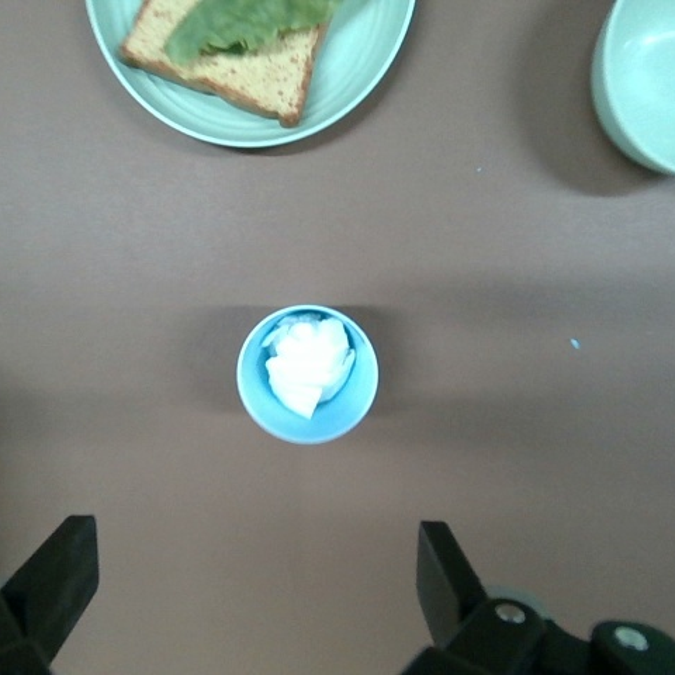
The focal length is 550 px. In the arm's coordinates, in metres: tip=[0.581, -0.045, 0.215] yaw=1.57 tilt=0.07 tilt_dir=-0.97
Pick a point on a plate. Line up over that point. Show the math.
Plate: at (367, 28)
Spot straight below the gripper: (292, 407)
Gap right in the picture ≈ 0.050 m
Gap up in the picture ≈ 0.232 m
Picture right, in the arm's axes = (cos(yaw), sin(yaw)) = (cos(1.57), sin(1.57)) = (0.001, 1.000)
Picture up, in the arm's axes = (-sin(yaw), cos(yaw)) = (-1.000, 0.001)
Move = gap right · picture right + gap up · picture up = 0.050 · (0.001, 1.000) + 0.232 · (-1.000, 0.001) = (-0.232, 0.050) m
Goal = tip + move = (0.581, -0.045) + (-0.232, 0.050) = (0.349, 0.005) m
Length of the move = √((-0.232)² + 0.050²) = 0.237 m
Lined up already (within 0.02 m)? 0.237 ≥ 0.02, so no
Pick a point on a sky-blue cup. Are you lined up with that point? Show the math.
Sky-blue cup: at (336, 415)
Spot straight below the gripper: (292, 407)
Gap right in the picture ≈ 0.027 m
Gap up in the picture ≈ -0.003 m
Picture right, in the arm's axes = (cos(yaw), sin(yaw)) = (cos(1.57), sin(1.57)) = (0.001, 1.000)
Picture up, in the arm's axes = (-sin(yaw), cos(yaw)) = (-1.000, 0.001)
Move = gap right · picture right + gap up · picture up = 0.027 · (0.001, 1.000) + (-0.003) · (-1.000, 0.001) = (0.003, 0.027) m
Goal = tip + move = (0.581, -0.045) + (0.003, 0.027) = (0.584, -0.018) m
Length of the move = √(0.003² + 0.027²) = 0.027 m
Lined up (within 0.02 m)? 0.027 ≥ 0.02, so no
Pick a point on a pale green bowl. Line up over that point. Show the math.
Pale green bowl: at (664, 69)
Spot straight below the gripper: (292, 407)
Gap right in the picture ≈ 0.228 m
Gap up in the picture ≈ 0.200 m
Picture right, in the arm's axes = (cos(yaw), sin(yaw)) = (cos(1.57), sin(1.57)) = (0.001, 1.000)
Picture up, in the arm's axes = (-sin(yaw), cos(yaw)) = (-1.000, 0.001)
Move = gap right · picture right + gap up · picture up = 0.228 · (0.001, 1.000) + 0.200 · (-1.000, 0.001) = (-0.200, 0.228) m
Goal = tip + move = (0.581, -0.045) + (-0.200, 0.228) = (0.381, 0.183) m
Length of the move = √((-0.200)² + 0.228²) = 0.303 m
Lined up already (within 0.02 m)? 0.303 ≥ 0.02, so no
